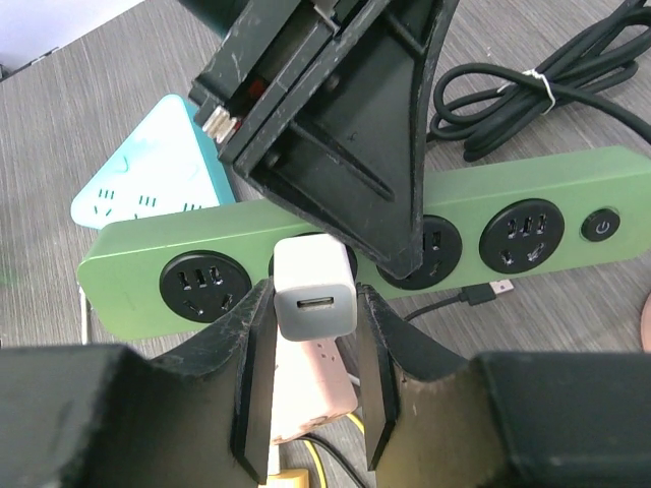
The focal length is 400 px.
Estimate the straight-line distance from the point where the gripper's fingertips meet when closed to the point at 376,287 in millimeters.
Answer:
34

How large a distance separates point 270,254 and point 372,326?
6.9cm

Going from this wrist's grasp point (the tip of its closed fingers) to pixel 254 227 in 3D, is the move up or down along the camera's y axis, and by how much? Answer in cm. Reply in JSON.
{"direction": "up", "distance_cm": 2.4}

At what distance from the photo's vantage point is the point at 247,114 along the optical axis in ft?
0.382

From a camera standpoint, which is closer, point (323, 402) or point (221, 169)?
point (323, 402)

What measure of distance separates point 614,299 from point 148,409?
282 mm

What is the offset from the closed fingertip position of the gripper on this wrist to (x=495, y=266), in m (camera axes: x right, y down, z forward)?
(0.075, -0.008, 0.020)

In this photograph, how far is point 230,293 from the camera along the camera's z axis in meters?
0.160

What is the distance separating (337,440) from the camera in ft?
0.817

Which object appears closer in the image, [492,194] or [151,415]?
[151,415]

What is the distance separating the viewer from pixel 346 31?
0.105 m

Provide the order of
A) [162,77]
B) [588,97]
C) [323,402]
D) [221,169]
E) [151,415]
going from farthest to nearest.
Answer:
[162,77] → [221,169] → [588,97] → [323,402] → [151,415]

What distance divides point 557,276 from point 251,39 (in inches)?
9.23

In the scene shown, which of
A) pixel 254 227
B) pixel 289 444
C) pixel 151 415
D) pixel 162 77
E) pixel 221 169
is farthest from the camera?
pixel 162 77

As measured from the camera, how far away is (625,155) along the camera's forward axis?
0.165 meters

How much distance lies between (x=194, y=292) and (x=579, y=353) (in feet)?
0.474

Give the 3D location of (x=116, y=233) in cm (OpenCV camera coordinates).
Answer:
(-8.6, -0.4, 16.2)

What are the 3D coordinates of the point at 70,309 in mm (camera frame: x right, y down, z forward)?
(-216, 56, 333)

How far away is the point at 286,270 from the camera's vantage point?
136 millimetres

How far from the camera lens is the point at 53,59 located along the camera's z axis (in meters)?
0.446

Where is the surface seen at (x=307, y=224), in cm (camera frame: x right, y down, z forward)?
(-0.7, -0.7, 15.3)

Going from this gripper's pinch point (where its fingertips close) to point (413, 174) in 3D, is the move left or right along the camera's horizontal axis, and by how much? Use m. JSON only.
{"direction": "right", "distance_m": 0.032}

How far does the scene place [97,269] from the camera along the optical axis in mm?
152

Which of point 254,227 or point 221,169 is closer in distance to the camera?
point 254,227

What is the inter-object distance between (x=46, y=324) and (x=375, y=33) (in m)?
0.360

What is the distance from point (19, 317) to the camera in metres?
0.343

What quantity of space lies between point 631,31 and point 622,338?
0.741 feet
